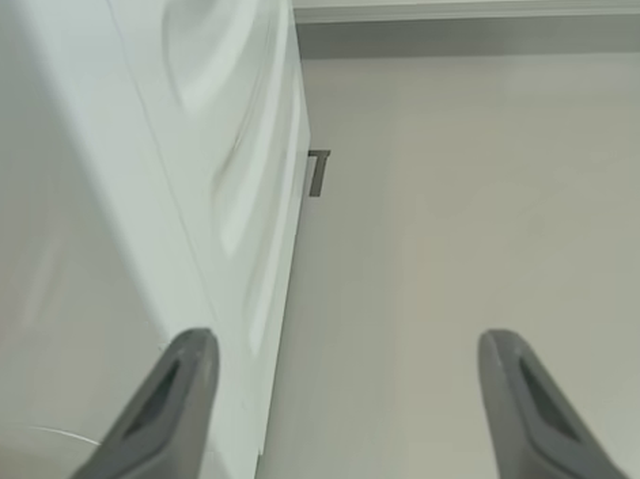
Seen from the camera, point (504, 388) lies at a depth of ten centimetres.
Seen from the camera, point (612, 49) lies at a depth of eighty-nine centimetres.
Seen from the camera, point (55, 266) lies at a depth of twenty-seven centimetres.
Seen from the camera, point (571, 182) lies at a depth of sixty-nine centimetres.
